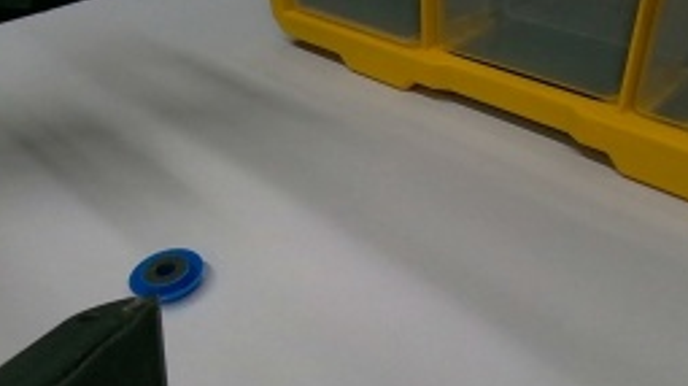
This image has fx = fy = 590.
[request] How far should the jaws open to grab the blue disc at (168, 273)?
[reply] 3 cm
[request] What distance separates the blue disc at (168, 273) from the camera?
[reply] 24 cm
